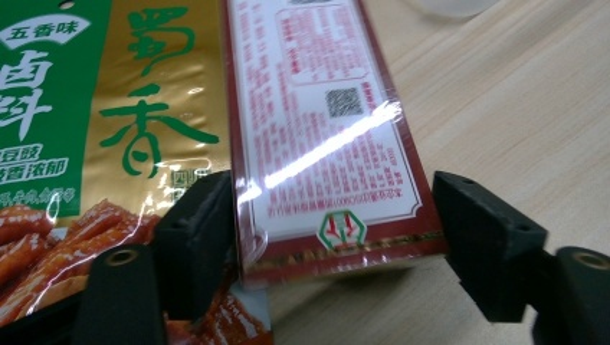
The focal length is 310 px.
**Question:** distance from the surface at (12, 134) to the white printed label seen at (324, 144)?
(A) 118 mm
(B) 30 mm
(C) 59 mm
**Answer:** A

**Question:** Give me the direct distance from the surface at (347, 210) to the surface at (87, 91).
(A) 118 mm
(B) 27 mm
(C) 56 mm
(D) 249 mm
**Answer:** A

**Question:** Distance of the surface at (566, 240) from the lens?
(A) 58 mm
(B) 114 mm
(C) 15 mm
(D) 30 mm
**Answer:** B

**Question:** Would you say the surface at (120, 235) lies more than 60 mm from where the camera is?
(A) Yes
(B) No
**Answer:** A

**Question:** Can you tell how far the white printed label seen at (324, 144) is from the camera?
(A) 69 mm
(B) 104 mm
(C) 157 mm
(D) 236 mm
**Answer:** B

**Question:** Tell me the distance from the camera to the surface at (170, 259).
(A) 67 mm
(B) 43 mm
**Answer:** A

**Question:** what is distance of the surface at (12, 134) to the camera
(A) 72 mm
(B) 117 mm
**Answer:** B

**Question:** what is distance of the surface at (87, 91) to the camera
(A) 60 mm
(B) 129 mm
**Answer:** B

